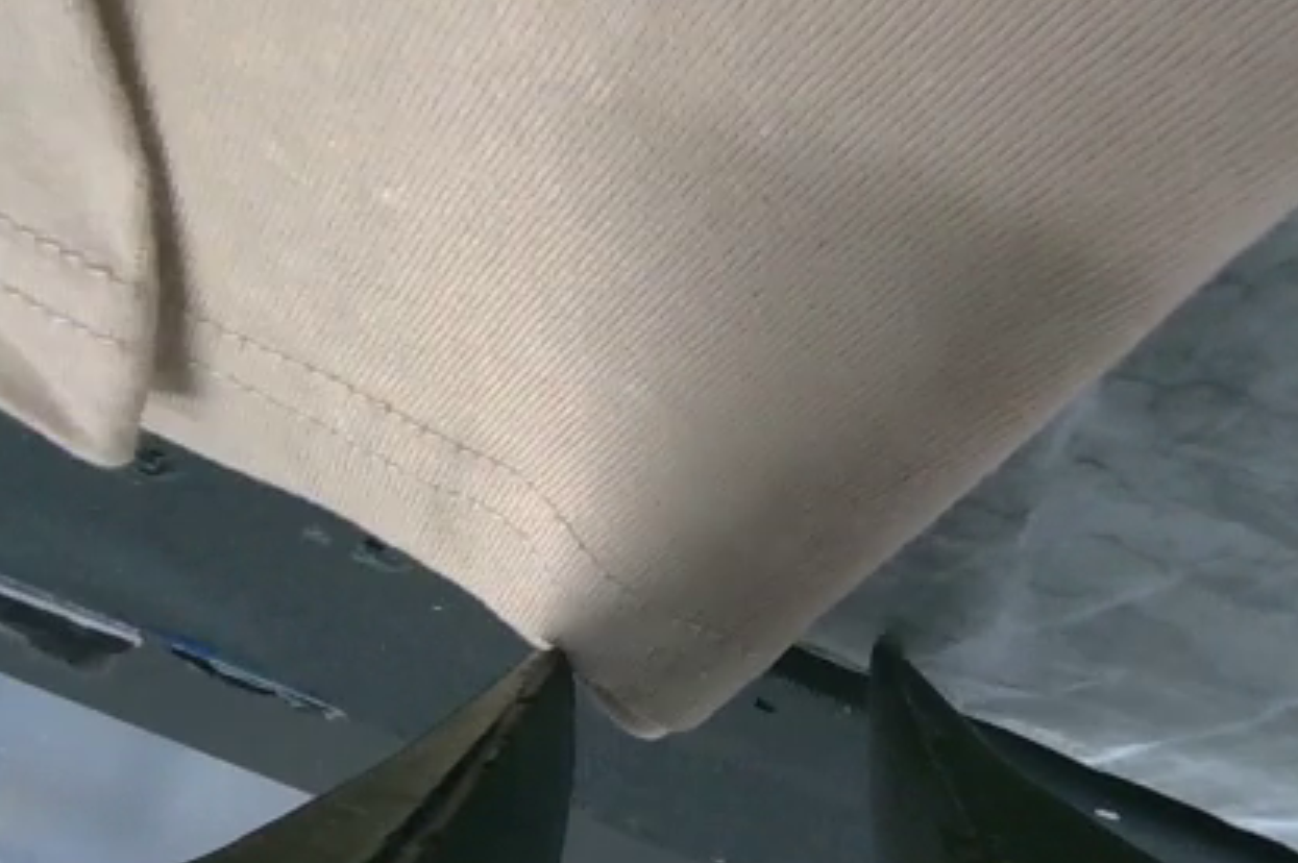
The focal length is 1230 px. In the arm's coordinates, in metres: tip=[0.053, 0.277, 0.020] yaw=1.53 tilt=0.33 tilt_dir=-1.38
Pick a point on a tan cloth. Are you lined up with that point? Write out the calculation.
Tan cloth: pixel (655, 176)
Going straight down, the gripper lands at: (715, 681)
Gap right in the image ≈ -0.003 m
Gap up in the image ≈ 0.073 m
Image right, in the arm's axes = (cos(yaw), sin(yaw)) = (cos(1.53), sin(1.53)) = (0.041, 0.999)
Image up, in the arm's axes = (-sin(yaw), cos(yaw)) = (-0.999, 0.041)
Move = gap right × image right + gap up × image up = -0.003 × (0.041, 0.999) + 0.073 × (-0.999, 0.041) = (-0.073, 0.000) m
Target = tip + move = (0.053, 0.277) + (-0.073, 0.000) = (-0.020, 0.277) m
Length of the move = √((-0.073)² + 0.000²) = 0.073 m
Lined up (within 0.02 m)? 0.073 ≥ 0.02, so no
